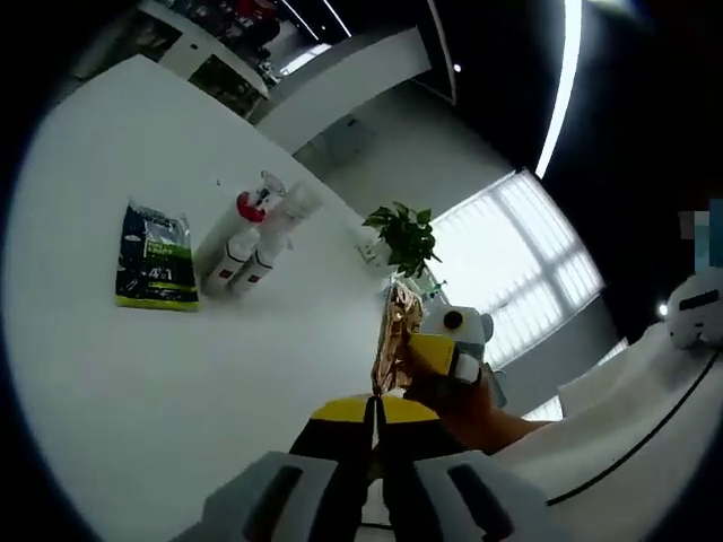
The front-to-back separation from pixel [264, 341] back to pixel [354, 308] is 1.2 ft.
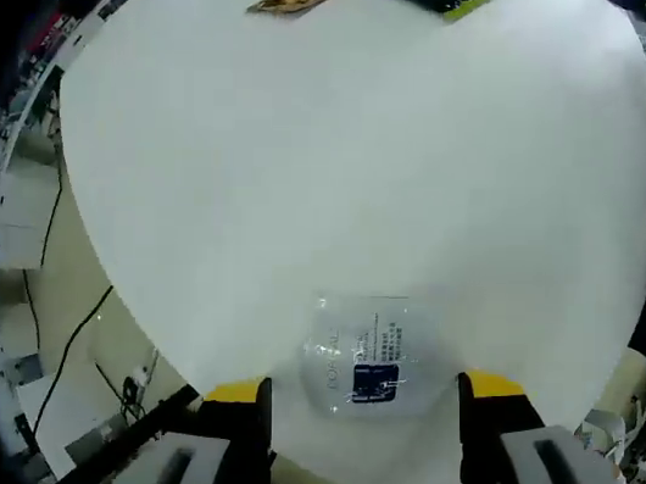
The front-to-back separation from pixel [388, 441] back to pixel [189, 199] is 0.1 ft.
